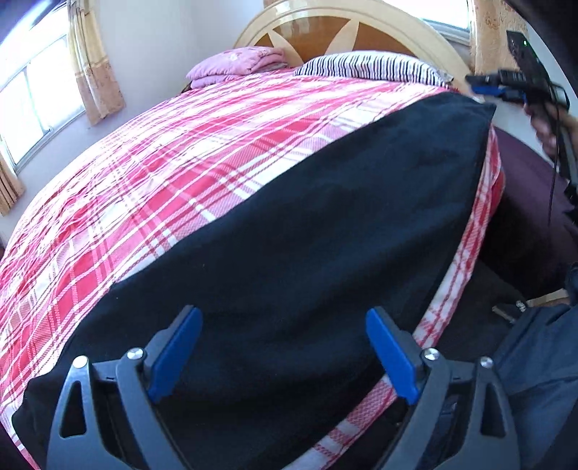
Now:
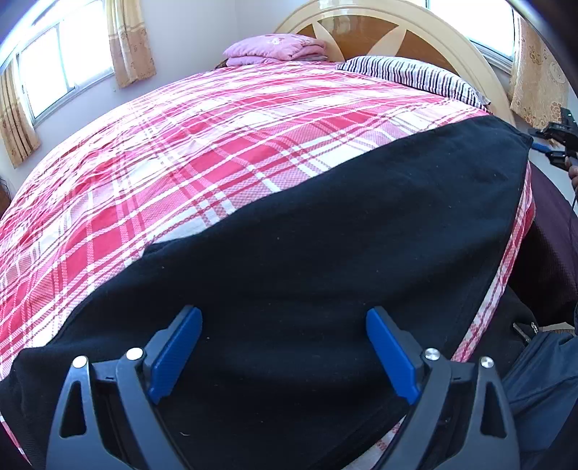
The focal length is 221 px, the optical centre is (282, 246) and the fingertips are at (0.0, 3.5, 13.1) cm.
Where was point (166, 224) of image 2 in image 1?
[128, 264]
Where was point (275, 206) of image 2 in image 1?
[212, 233]
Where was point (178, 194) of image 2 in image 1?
[137, 235]
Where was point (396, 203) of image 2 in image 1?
[321, 212]
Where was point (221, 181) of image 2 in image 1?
[168, 218]
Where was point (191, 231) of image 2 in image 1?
[144, 265]
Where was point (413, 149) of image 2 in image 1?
[348, 149]
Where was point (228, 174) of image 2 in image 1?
[174, 210]
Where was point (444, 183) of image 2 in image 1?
[381, 178]
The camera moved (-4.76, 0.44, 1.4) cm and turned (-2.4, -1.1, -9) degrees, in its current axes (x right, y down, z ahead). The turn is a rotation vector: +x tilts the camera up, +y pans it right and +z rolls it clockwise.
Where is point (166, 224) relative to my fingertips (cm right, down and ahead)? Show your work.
Match in image 1: (128, 264)
Lens distortion: too large to triangulate
Depth by eye ~ 15.5 cm
Right of the camera ~ -9.0 cm
Down from the camera ~ -1.7 cm
Offset = (right, down, depth) - fingertips = (-9.0, -1.7, 15.5) - (0.0, 3.5, 13.1) = (-9.0, -5.2, 2.4) cm
Between the fingers? no
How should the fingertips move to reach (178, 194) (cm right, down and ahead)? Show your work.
Match in image 1: (137, 235)
Lens distortion: too large to triangulate
Depth by eye ~ 17.9 cm
Right of the camera ~ -9.3 cm
Down from the camera ~ -4.6 cm
Offset = (right, down, depth) - fingertips = (-9.3, -4.6, 17.9) - (0.0, 3.5, 13.1) = (-9.3, -8.1, 4.8) cm
Between the fingers? no
